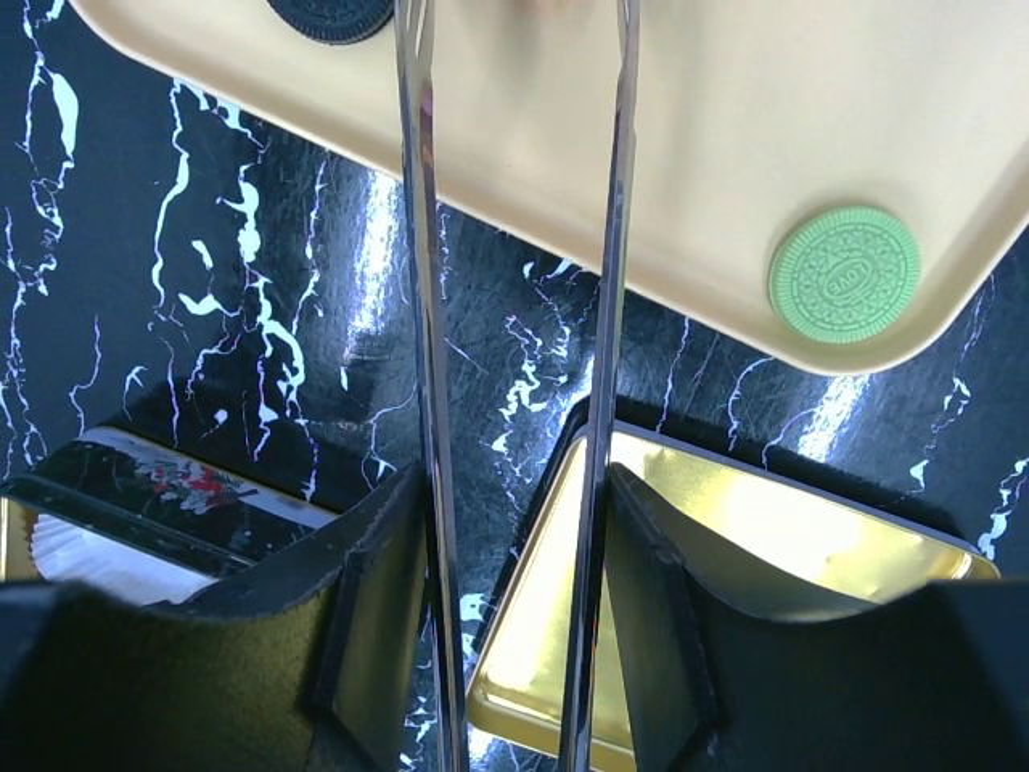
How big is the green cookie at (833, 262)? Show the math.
Physical span ~ 4.5 cm
Edge pixels: (798, 227), (893, 321)
Apparent span = sqrt((893 - 798)**2 + (321 - 227)**2) = 134 px
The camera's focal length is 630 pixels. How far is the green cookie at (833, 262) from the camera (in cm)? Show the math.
Depth = focal length * physical span / apparent span = 630 * 4.5 / 134 = 21.2 cm
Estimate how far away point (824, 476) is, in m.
0.24
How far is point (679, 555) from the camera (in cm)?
8.9
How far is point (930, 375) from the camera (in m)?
0.22
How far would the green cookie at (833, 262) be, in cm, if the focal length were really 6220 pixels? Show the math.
Depth = focal length * physical span / apparent span = 6220 * 4.5 / 134 = 208.9 cm
